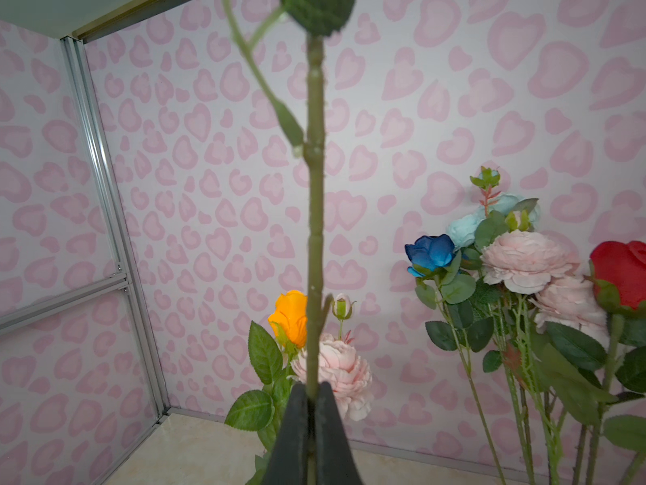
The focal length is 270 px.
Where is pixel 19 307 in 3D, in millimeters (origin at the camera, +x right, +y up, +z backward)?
(-624, -125, -520)

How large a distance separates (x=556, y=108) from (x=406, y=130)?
21.5 cm

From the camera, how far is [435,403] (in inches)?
22.73

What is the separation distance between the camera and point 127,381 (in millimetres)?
724

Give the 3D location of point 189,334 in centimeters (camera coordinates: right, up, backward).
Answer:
(-37.2, -24.1, -73.1)

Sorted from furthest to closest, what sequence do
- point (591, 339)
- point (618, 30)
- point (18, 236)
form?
point (18, 236)
point (618, 30)
point (591, 339)

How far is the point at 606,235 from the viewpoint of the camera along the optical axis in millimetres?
447

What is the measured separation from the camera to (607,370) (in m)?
0.25

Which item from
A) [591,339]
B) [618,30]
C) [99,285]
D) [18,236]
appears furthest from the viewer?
[99,285]

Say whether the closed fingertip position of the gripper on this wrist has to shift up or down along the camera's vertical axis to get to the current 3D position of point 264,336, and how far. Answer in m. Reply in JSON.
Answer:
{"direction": "down", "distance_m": 0.044}

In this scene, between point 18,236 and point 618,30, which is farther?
point 18,236

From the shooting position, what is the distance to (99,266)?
66.8 centimetres

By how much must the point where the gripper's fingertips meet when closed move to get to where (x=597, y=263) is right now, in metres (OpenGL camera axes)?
(0.240, 0.034, -0.150)

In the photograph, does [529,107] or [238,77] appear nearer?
[529,107]

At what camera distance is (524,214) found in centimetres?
35.4

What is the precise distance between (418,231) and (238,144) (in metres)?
0.42

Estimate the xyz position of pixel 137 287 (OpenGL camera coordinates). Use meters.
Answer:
(-0.522, -0.119, -0.731)

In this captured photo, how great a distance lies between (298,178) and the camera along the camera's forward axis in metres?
0.57

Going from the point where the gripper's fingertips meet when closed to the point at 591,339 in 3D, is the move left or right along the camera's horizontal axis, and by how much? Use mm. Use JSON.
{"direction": "right", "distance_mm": 246}

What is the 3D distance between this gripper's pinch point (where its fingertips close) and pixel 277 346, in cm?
21.6

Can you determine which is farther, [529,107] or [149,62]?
[149,62]

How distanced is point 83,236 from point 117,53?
0.42 m

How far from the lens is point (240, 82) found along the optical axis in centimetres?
56.2

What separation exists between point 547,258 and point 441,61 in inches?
13.91

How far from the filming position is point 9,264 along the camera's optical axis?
0.51m

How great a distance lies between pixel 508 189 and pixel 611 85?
0.572 feet

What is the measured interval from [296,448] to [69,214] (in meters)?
0.82
